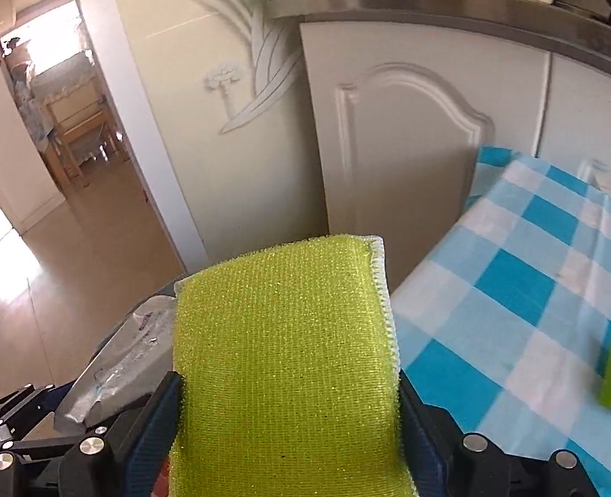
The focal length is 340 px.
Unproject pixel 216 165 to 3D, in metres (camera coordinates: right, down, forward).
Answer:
(-0.164, -0.158, 0.612)

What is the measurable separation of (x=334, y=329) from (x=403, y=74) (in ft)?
1.469

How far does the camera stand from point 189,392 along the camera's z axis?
99mm

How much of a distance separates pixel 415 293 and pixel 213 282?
0.483 ft

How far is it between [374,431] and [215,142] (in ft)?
1.938

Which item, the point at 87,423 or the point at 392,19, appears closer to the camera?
the point at 87,423

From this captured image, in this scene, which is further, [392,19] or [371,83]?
[371,83]

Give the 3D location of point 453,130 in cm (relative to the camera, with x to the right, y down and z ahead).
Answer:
(20.8, -16.9, 42.6)

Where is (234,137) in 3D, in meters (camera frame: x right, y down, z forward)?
(-0.131, -0.214, 0.615)

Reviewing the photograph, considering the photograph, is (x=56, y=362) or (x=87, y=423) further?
(x=56, y=362)

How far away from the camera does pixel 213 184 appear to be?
62.7cm

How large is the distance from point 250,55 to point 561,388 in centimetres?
64.8

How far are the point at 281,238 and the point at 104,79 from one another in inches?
21.51

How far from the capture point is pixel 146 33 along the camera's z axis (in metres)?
0.405

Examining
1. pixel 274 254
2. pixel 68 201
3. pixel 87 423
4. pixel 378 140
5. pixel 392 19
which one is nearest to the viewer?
pixel 274 254

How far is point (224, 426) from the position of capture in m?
0.091

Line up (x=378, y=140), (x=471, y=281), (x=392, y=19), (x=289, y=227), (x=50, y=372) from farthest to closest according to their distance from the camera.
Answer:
1. (x=50, y=372)
2. (x=289, y=227)
3. (x=378, y=140)
4. (x=392, y=19)
5. (x=471, y=281)

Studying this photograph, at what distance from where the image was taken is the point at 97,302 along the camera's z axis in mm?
1127

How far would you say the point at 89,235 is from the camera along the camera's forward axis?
4.970ft

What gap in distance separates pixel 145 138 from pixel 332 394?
1.619 feet

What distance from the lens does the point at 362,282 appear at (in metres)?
0.117

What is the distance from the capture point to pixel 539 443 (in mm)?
133

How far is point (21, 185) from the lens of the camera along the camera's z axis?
1660 mm
